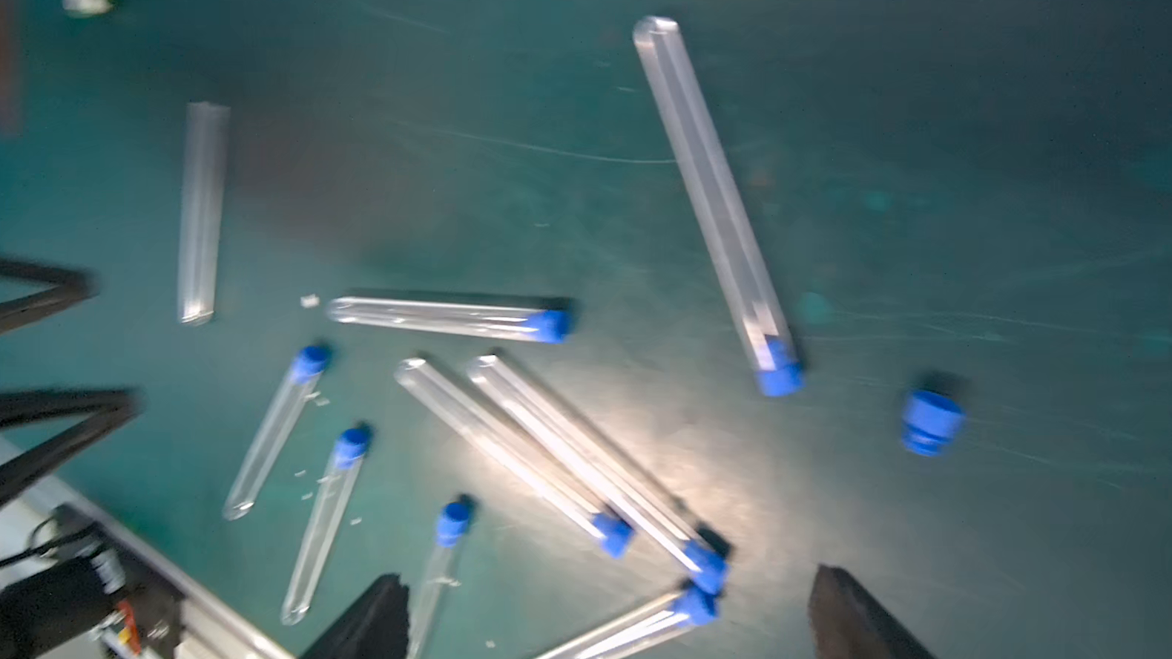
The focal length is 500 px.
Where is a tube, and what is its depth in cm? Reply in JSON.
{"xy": [744, 279], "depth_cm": 21.7}
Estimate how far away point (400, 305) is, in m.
0.297
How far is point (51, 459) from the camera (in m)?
0.216
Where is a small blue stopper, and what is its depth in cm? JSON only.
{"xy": [616, 529], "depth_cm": 25.2}
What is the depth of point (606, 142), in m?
0.238
